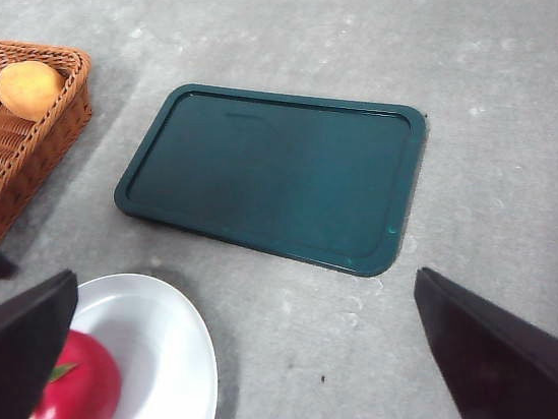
how far forward along the tool axis is the tomato near (81, 388) relative to the finger tips
In centimeters, please. Roughly is fine. Leave out the unit.
=> 13
Tell me the up/down offset of the tomato near (81, 388) relative to the end effector's line of sight in the wrist image. In centimeters, please. Roughly is fine.
=> down: 17
Relative to my gripper, is the tomato near (81, 388) on the left or the right?
=> left
